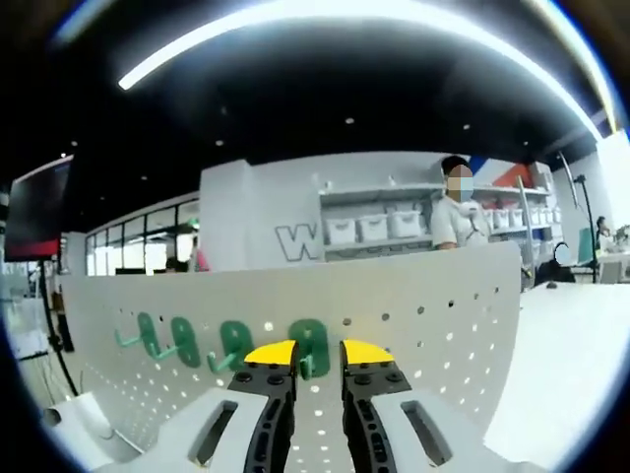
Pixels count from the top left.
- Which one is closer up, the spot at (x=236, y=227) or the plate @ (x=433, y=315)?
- Closer: the plate @ (x=433, y=315)
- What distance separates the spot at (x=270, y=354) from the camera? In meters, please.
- Around 0.092 m.
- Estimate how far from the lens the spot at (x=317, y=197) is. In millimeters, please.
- Roughly 2047 mm from the viewpoint.
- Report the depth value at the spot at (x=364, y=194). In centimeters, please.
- 219.9 cm.
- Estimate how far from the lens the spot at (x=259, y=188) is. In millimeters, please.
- Close to 2728 mm.
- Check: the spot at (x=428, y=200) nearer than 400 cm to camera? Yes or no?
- Yes
